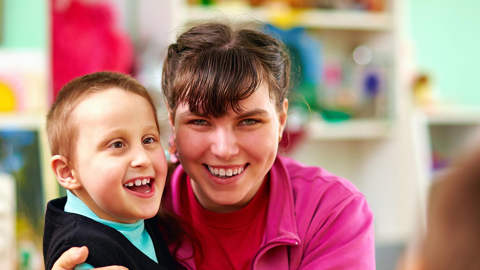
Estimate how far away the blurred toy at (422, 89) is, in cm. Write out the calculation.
Edge pixels: (420, 73), (424, 106)
Actual size ≈ 17.6 cm
Size in the image = √((424 − 420)² + (106 − 73)²) = 33 px
Focal length ≈ 490 px
Depth = focal length × actual size / size in the image = 490 × 17.6 / 33 = 261.3 cm
